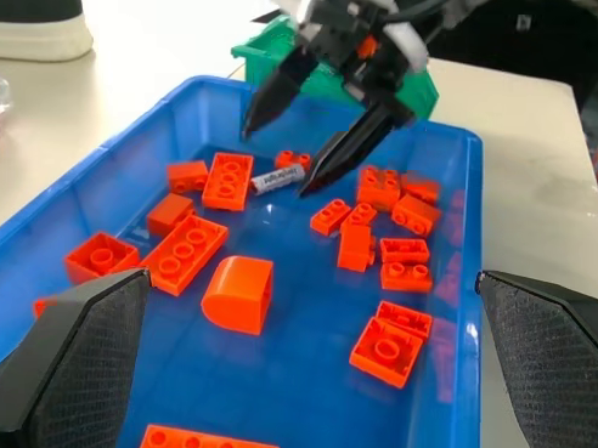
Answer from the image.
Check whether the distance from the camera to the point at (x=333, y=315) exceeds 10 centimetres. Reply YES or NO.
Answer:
YES.
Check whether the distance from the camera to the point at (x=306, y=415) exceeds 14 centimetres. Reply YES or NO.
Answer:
YES.
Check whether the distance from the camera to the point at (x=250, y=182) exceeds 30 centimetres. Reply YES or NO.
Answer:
YES.
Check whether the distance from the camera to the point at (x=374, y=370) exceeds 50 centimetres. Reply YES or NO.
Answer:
NO.
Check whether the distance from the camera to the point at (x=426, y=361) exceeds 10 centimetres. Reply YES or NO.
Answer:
YES.
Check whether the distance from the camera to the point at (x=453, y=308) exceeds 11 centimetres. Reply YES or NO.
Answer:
YES.
